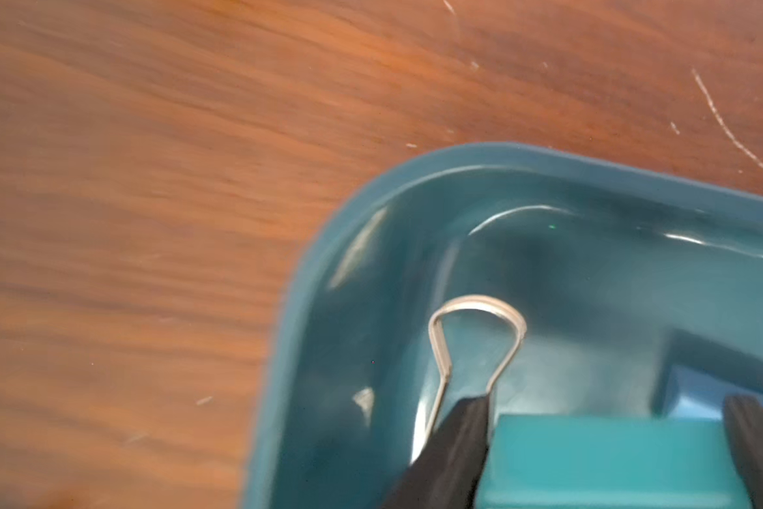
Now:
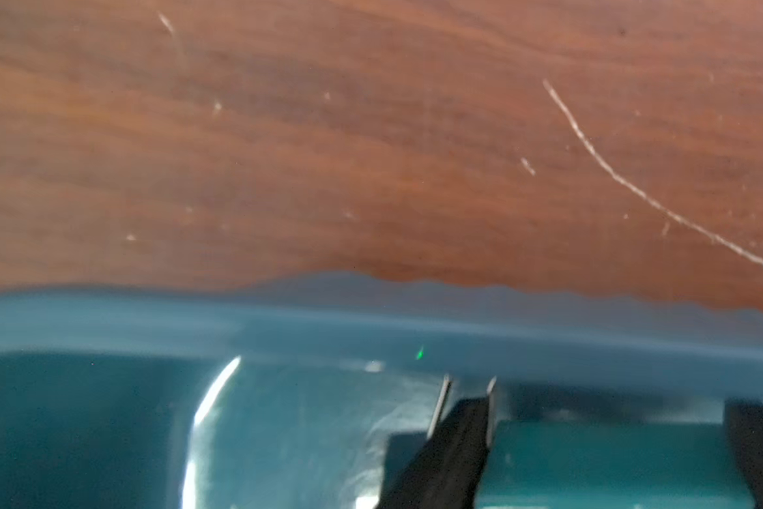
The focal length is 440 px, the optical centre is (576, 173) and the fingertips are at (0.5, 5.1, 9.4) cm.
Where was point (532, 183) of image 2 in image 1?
[676, 140]
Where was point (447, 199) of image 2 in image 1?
[616, 144]
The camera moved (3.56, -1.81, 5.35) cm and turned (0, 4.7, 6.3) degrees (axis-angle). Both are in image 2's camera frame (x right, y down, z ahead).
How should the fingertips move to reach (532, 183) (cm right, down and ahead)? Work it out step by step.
Same point in image 1: (676, 140)
Lens distortion: small
Without the rotation = (676, 140) rotated by (0, -4.7, -6.3) degrees = (635, 132)
Parallax in x = 635 - 532 = 103 px
Pixels from centre = 635 - 576 = 59 px
Depth = (focal length * move right - pixels from centre * move ahead) / parallax = (440 * 3.56 - 59 * 5.35) / 103 = (1566.4 - 315.65) / 103 = 1250.75 / 103 = 12.1 cm
Right of the camera = (x - centre x) * depth / focal length = (532 - 576) * 12.1 / 440 = -1.2 cm
Down from the camera = (y - centre y) * depth / focal length = (183 - 173) * 12.1 / 440 = 0.3 cm
From the fingertips = (right, down, depth) - fingertips = (-1.2, 0.3, 12.1) - (0.5, 5.1, 9.4) = (-1.7, -4.8, 2.7) cm
Is that point where the fingertips would close? no
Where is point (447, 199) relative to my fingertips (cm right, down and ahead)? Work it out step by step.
Same point in image 1: (616, 144)
Lens distortion: small
Without the rotation = (616, 144) rotated by (0, -4.7, -6.3) degrees = (576, 142)
Parallax in x = 576 - 447 = 129 px
Pixels from centre = 576 - 576 = 0 px
Depth = (focal length * move right - pixels from centre * move ahead) / parallax = (440 * 3.56 - 0 * 5.35) / 129 = (1566.4 - 0) / 129 = 1566.4 / 129 = 12.1 cm
Right of the camera = (x - centre x) * depth / focal length = (447 - 576) * 12.1 / 440 = -3.5 cm
Down from the camera = (y - centre y) * depth / focal length = (199 - 173) * 12.1 / 440 = 0.7 cm
From the fingertips = (right, down, depth) - fingertips = (-3.5, 0.7, 12.1) - (0.5, 5.1, 9.4) = (-4.0, -4.4, 2.7) cm
Is that point where the fingertips would close? no
